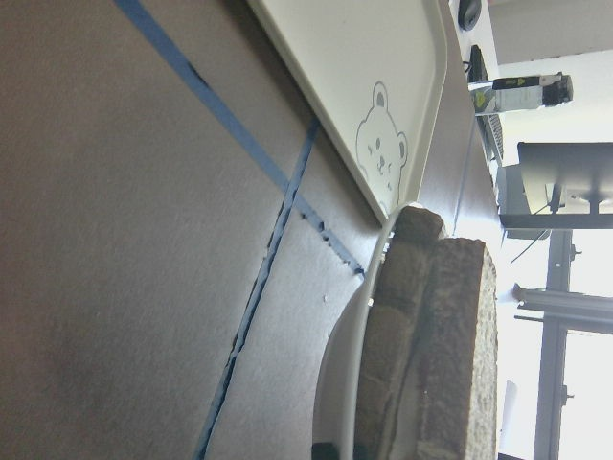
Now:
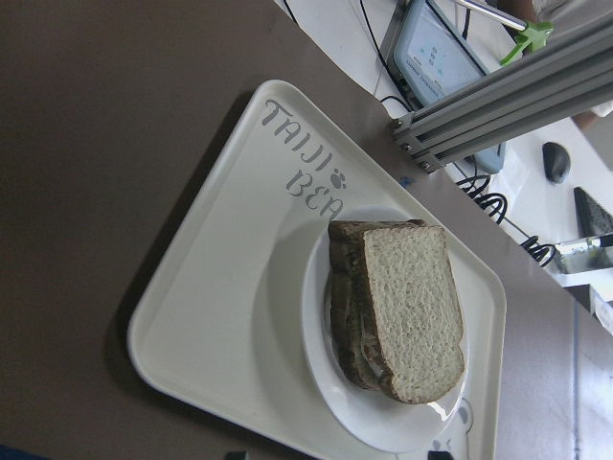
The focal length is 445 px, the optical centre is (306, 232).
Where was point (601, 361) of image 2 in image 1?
[480, 176]
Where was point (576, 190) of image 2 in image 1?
[473, 47]
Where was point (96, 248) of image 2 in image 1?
out of view
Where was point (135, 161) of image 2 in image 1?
out of view
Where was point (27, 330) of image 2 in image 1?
out of view
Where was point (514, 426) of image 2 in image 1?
[430, 185]
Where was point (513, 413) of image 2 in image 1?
[431, 174]
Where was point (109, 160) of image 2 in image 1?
out of view
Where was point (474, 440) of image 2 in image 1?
[408, 175]
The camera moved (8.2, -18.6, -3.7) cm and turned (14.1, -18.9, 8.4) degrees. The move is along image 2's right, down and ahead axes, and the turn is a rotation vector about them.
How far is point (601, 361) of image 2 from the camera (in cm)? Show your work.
Same point in image 1: (480, 176)
Lens distortion: small
Corrected for the turn = (480, 176) rotated by (-14.1, 18.9, -8.4) degrees = (675, 244)
Parallax in y = 244 - 361 = -117 px
Pixels from centre = 244 - 232 = 12 px
Depth = (focal length * move down - pixels from centre * move ahead) / parallax = (445 * (-18.6) - 12 * (-3.7)) / (-117) = (-8277 - (-44.4)) / (-117) = -8232.6 / (-117) = 70.4 cm
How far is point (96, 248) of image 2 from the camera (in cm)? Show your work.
Same point in image 1: out of view, so can't triangulate
Depth by eye: about 26.7 cm
